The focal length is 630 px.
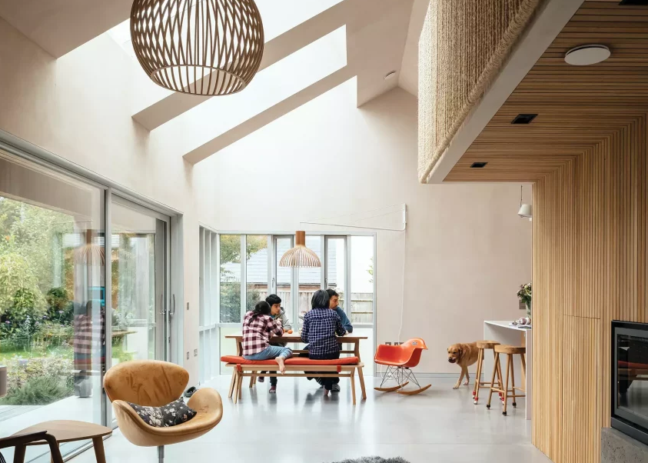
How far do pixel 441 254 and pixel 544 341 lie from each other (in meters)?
4.45

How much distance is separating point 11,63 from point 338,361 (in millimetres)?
4790

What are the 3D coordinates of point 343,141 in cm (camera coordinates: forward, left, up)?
(992, -30, 140)

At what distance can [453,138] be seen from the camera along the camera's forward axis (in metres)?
3.84

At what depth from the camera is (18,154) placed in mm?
4202

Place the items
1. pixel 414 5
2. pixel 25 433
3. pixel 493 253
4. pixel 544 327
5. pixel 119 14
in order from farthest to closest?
pixel 493 253 > pixel 414 5 > pixel 544 327 > pixel 119 14 > pixel 25 433

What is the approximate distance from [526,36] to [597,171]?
2.23 m

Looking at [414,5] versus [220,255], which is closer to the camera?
[414,5]

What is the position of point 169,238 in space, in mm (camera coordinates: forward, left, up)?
(7786, 1904, -91)

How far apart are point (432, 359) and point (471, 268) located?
152 centimetres

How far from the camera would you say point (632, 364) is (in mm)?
3644

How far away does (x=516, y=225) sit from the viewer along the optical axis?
967 cm

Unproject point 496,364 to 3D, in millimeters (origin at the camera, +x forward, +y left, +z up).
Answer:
(7336, -2020, -1556)

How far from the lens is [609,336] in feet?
12.9

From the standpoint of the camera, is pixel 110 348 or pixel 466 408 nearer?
pixel 110 348

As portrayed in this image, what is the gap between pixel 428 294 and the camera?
968 centimetres

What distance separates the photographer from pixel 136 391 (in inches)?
183

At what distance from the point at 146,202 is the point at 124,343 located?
1.52 meters

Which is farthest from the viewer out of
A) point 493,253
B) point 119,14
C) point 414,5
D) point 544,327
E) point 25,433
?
point 493,253

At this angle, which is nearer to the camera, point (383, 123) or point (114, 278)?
point (114, 278)

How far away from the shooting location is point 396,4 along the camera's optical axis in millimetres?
6549

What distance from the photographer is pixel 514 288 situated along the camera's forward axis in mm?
9609

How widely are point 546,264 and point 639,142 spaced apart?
1.93 metres
